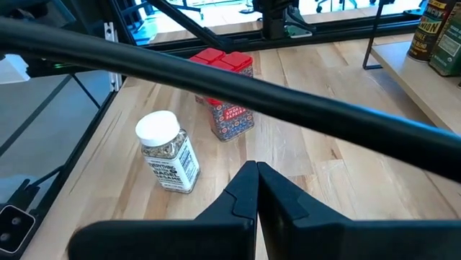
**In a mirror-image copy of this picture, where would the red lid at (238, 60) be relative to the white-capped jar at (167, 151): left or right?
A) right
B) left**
B

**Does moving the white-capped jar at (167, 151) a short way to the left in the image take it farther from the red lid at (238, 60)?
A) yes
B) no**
A

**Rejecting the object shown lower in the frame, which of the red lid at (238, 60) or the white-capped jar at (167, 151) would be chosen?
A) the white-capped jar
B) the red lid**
B

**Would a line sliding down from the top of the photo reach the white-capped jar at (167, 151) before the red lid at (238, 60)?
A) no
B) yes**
A

